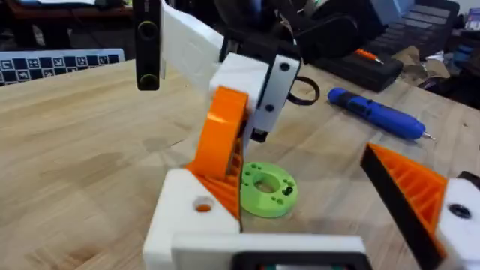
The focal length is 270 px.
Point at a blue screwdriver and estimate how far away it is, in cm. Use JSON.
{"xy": [384, 116], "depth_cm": 56.4}
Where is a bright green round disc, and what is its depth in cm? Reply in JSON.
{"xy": [268, 190], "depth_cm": 38.1}
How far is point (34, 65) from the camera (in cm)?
128.4
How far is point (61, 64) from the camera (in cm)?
133.5
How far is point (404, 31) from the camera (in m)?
1.434
